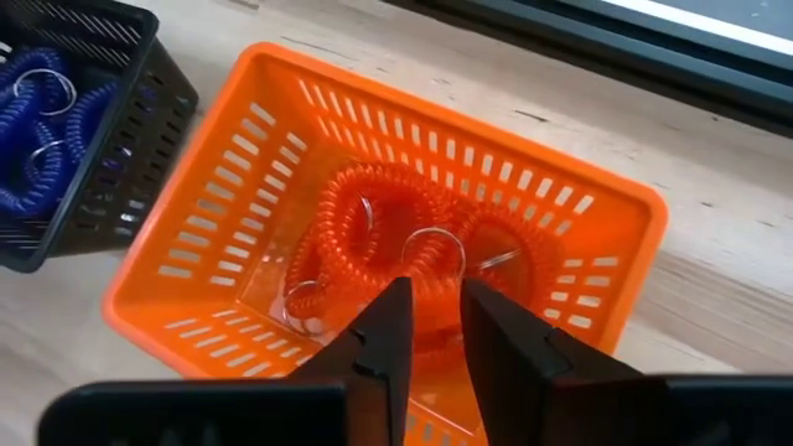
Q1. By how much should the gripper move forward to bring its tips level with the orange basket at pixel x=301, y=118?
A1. 88 mm along the approach axis.

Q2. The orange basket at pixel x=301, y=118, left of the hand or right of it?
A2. Looks like left.

